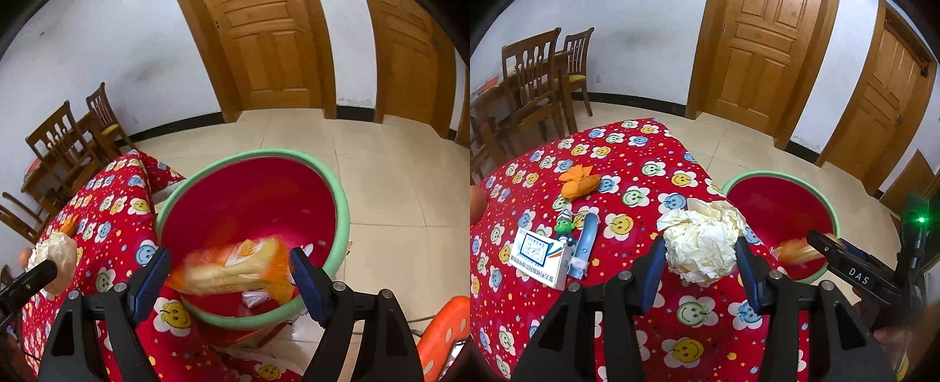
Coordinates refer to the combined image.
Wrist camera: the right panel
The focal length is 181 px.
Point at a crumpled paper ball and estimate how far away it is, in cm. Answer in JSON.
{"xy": [704, 250], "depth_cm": 9.8}
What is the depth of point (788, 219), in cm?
41.2
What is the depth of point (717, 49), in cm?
124.8
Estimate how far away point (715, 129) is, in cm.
156.6
